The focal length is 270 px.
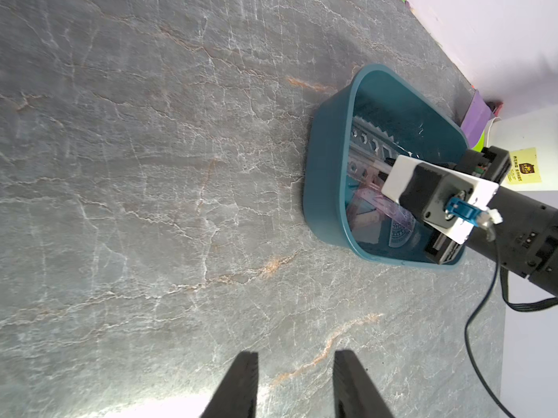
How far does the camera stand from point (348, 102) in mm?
211

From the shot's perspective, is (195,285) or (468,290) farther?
(468,290)

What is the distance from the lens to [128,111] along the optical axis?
18.3 centimetres

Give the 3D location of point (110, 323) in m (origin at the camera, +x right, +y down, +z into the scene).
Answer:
(-0.108, 0.070, 0.176)

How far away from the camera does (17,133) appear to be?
15.4 cm

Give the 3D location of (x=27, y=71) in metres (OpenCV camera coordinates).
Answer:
(-0.141, -0.072, 0.157)

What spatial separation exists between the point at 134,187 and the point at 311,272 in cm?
17.4

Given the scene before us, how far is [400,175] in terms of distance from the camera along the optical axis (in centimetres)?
17.6

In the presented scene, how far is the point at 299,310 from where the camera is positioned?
26.1cm

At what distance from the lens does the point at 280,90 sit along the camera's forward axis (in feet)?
0.83

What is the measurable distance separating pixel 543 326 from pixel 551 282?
0.57m

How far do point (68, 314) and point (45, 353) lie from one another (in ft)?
0.07

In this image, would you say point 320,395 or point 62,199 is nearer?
point 62,199

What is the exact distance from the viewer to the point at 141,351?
18.6cm

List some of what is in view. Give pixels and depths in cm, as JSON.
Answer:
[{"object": "box", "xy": [322, 176], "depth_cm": 22.8}]

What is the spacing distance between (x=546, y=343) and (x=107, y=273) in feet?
2.69

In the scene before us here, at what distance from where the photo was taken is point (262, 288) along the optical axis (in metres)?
0.24

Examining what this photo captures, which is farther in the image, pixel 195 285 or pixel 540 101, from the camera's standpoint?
pixel 540 101
